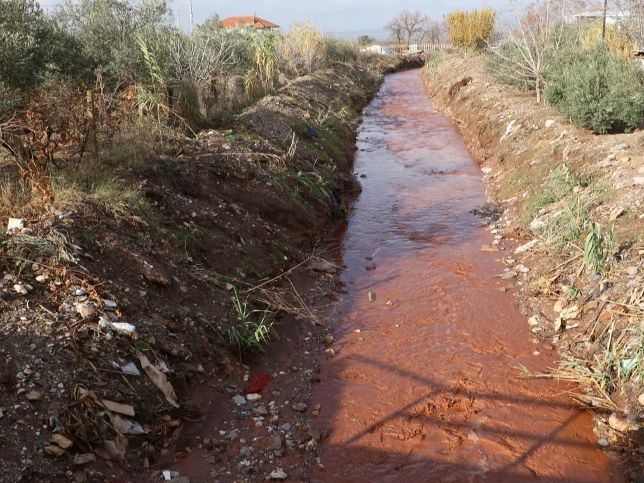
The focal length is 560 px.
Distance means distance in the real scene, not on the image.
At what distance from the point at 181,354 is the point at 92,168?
3.28 m

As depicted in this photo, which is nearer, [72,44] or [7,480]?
[7,480]

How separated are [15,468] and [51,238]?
2.56m

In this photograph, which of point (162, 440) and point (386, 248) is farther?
point (386, 248)

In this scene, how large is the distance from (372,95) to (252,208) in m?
19.9

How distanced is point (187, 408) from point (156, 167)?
13.6 feet

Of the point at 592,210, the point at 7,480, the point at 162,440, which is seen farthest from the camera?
the point at 592,210

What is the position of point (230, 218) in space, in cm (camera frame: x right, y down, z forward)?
(-136, -34, 837)

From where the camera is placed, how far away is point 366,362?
21.0 feet

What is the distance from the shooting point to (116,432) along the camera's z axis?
178 inches

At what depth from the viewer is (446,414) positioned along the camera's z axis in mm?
5490

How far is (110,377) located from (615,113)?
10071 mm

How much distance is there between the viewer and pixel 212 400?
5.50 m

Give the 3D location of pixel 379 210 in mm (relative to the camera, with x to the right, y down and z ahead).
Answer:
(1173, -626, 11487)

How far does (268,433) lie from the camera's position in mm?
5122

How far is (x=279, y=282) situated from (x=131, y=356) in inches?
119

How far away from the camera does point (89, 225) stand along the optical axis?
6.43m

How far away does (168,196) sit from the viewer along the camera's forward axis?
7.89m

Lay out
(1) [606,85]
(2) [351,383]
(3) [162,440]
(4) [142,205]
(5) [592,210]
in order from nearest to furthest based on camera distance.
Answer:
(3) [162,440] → (2) [351,383] → (4) [142,205] → (5) [592,210] → (1) [606,85]

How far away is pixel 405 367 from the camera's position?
6268 millimetres

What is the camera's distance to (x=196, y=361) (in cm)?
577

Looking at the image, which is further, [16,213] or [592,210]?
[592,210]

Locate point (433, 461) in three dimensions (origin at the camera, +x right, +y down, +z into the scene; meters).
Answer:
(0.96, 1.91, 4.90)
